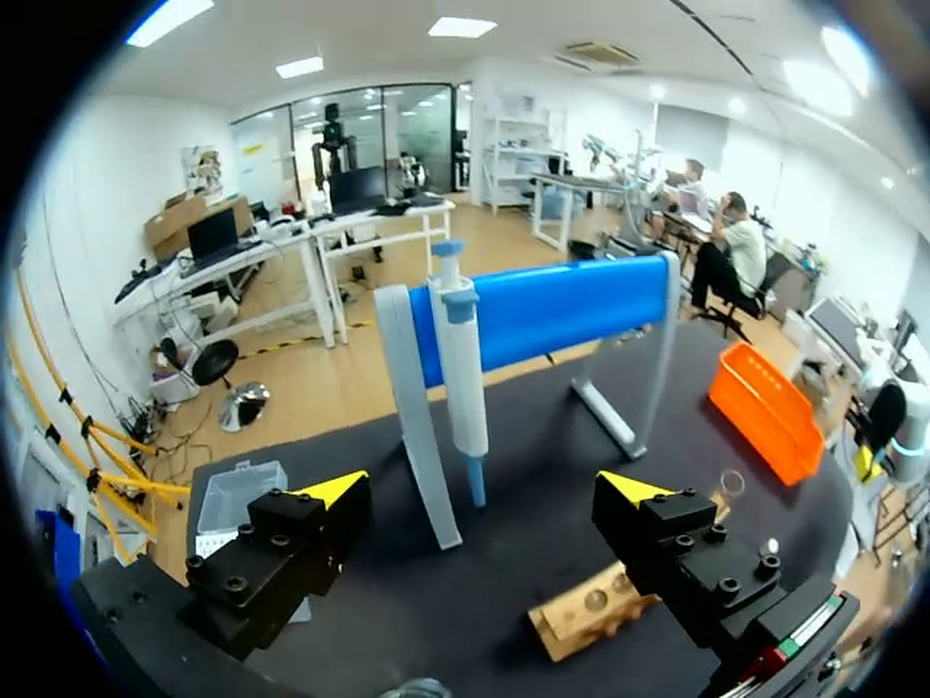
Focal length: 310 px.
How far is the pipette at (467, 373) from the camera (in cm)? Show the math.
Actual size: about 2.4 cm
Edge pixels: (442, 375), (481, 372)
Size in pixels = sqrt((481 - 442)^2 + (375 - 372)^2) = 39 px
Distance from the camera = focal length * actual size / size in pixels = 310 * 2.4 / 39 = 19.1 cm
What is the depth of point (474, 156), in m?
3.94
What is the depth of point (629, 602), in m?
0.21
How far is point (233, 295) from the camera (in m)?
2.12
